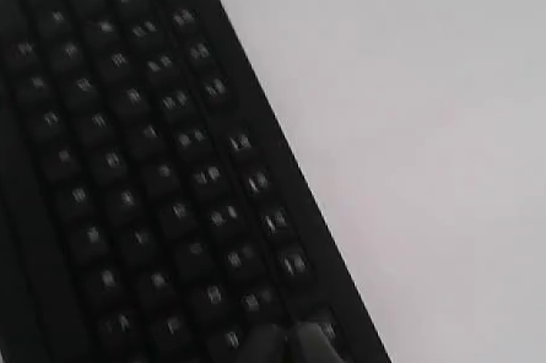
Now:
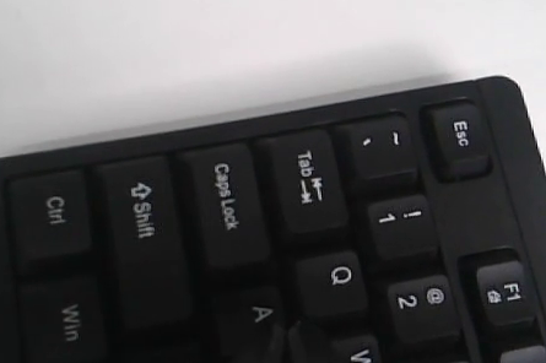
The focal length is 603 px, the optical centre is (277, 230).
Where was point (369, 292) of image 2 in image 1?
[113, 9]
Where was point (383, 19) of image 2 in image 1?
out of view
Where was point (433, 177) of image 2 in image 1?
out of view
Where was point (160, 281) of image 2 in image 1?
[13, 22]
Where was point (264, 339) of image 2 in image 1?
on the gripper
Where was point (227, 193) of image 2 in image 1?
out of view
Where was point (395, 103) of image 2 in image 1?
out of view
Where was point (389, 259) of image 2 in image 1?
out of view
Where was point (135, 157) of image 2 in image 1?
out of view
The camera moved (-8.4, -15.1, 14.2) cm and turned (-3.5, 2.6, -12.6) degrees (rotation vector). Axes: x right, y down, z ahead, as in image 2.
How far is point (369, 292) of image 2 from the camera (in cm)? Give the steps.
Same point in image 1: (113, 9)
Lens distortion: small
Corrected for the turn = (113, 9) rotated by (3.5, -2.6, 12.6) degrees = (137, -72)
Shift in y = -72 - 292 = -364 px
Pixels from centre = -72 - 230 = -302 px
Depth = (focal length × move down - pixels from centre × move ahead) / shift = (603 × (-15.1) - (-302) × 14.2) / (-364) = (-9105.3 - (-4288.4)) / (-364) = -4816.9 / (-364) = 13.2 cm
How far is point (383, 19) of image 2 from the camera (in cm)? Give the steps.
Same point in image 1: out of view, so can't triangulate
Depth by eye ≈ 17.5 cm
